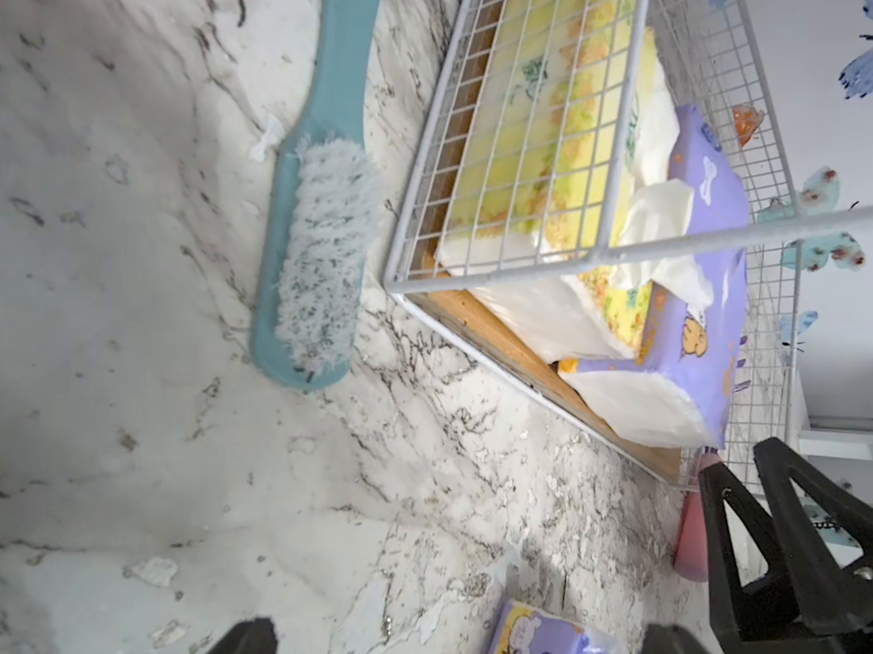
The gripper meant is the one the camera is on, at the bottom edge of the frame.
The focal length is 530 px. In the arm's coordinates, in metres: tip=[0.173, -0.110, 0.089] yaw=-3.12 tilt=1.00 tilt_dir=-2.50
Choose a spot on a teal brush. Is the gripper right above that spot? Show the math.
Teal brush: at (326, 191)
Spot straight below the gripper: (224, 554)
Error right in the picture ≈ 0.020 m
Error up in the picture ≈ 0.095 m
Picture right, in the arm's axes = (cos(yaw), sin(yaw)) = (cos(-3.12), sin(-3.12)) = (-1.000, -0.022)
Picture up, in the arm's axes = (-sin(yaw), cos(yaw)) = (0.022, -1.000)
Move = error right * picture right + error up * picture up = 0.020 * (-1.000, -0.022) + 0.095 * (0.022, -1.000) = (-0.018, -0.095) m
Goal = tip + move = (0.173, -0.110) + (-0.018, -0.095) = (0.155, -0.205) m
Distance to move = sqrt((-0.018)^2 + (-0.095)^2) = 0.097 m
Lined up (within 0.02 m)? 0.097 >= 0.02, so no
